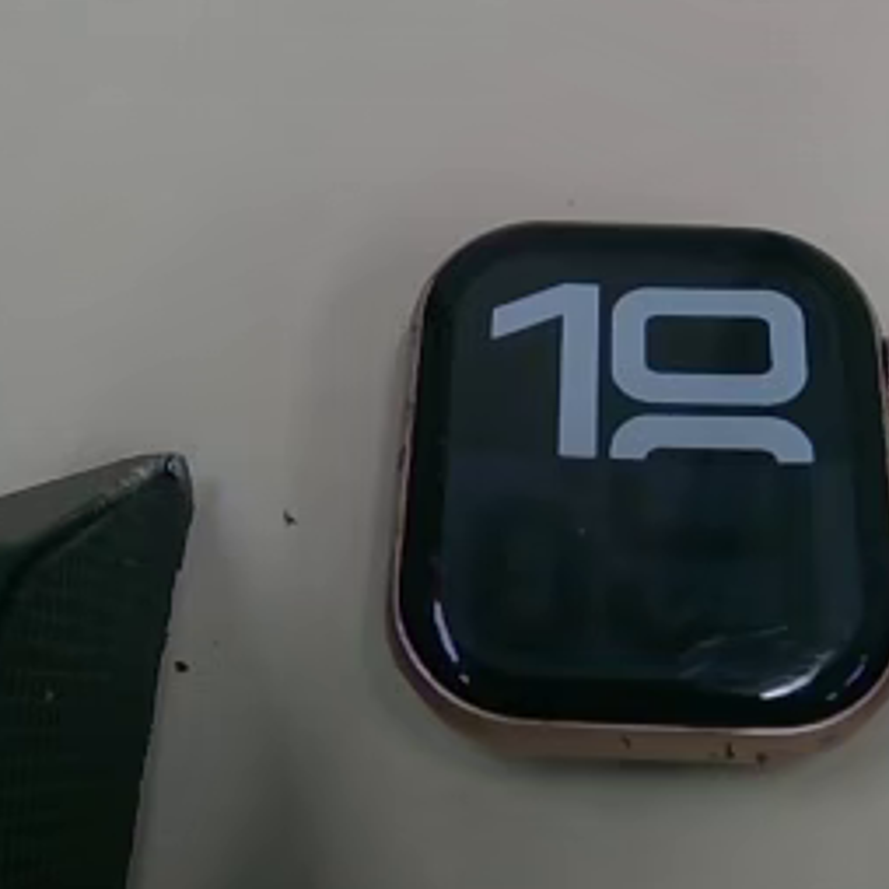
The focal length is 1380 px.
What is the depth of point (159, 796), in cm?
9.3
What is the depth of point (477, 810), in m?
0.093
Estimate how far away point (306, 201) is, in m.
0.121
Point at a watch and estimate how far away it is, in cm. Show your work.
Pixel: (652, 488)
Edges: (643, 761), (658, 226)
Span in the image = √((658 - 643)² + (761 - 226)²) = 535 px
Real span ≈ 4.0 cm
Distance from the camera = focal length × real span / span in the image = 1380 × 4.0 / 535 = 10.3 cm
